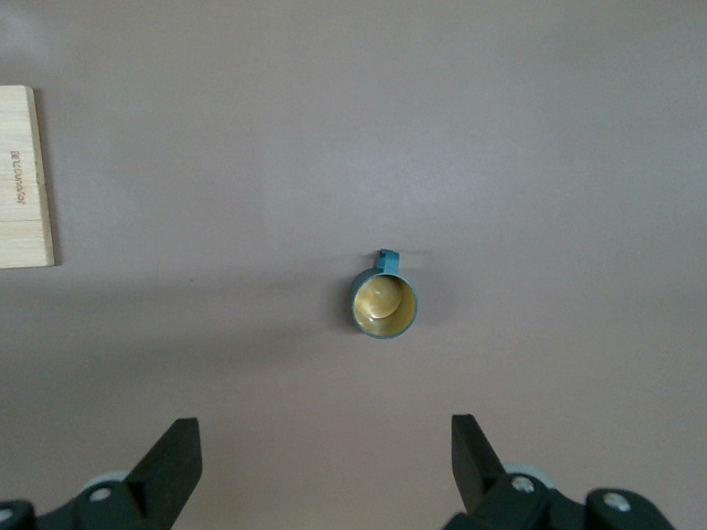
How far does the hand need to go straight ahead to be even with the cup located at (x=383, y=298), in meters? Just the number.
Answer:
0.442
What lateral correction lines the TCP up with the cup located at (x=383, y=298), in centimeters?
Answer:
5.4 right
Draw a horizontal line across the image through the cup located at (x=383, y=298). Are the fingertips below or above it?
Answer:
below
